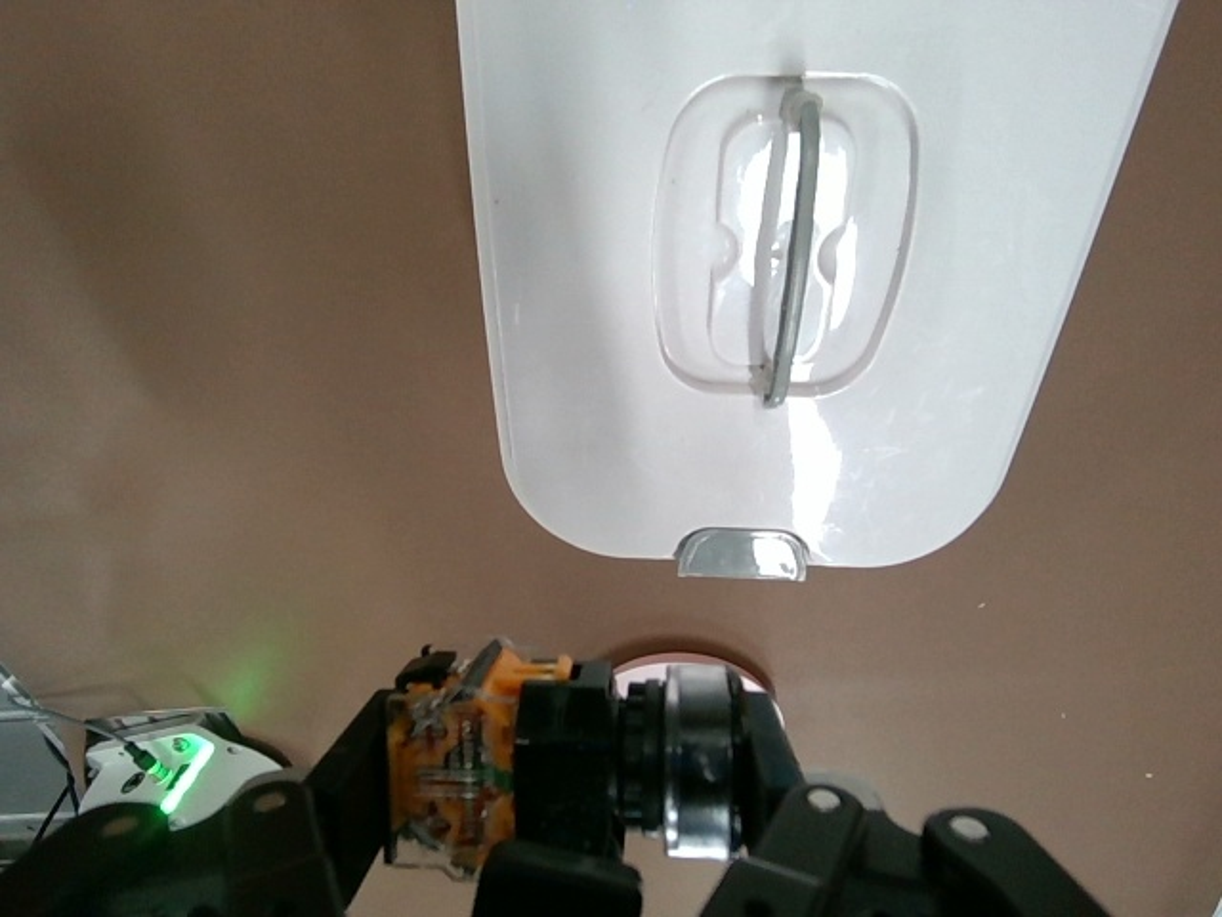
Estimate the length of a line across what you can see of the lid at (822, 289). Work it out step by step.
True size ≈ 23.5 cm
Endpoints: (484, 289), (1072, 289)
Size in pixels = 1072 - 484 = 588 px
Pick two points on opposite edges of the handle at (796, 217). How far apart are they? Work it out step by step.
True size ≈ 11.6 cm
Endpoints: (783, 401), (805, 92)
Size in pixels = √((805 - 783)² + (401 - 92)²) = 310 px
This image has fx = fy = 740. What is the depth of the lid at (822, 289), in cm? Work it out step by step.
Distance = focal length · true size / size in pixels = 740 · 23.5 / 588 = 29.6 cm
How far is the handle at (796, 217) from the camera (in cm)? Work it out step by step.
Distance = focal length · true size / size in pixels = 740 · 11.6 / 310 = 27.7 cm
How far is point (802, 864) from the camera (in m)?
0.094
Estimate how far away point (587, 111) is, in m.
0.263
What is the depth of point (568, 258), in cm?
29.4
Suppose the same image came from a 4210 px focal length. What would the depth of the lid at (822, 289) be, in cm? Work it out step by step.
Distance = focal length · true size / size in pixels = 4210 · 23.5 / 588 = 168.3 cm
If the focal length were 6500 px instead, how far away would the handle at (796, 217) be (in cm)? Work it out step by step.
Distance = focal length · true size / size in pixels = 6500 · 11.6 / 310 = 243.2 cm
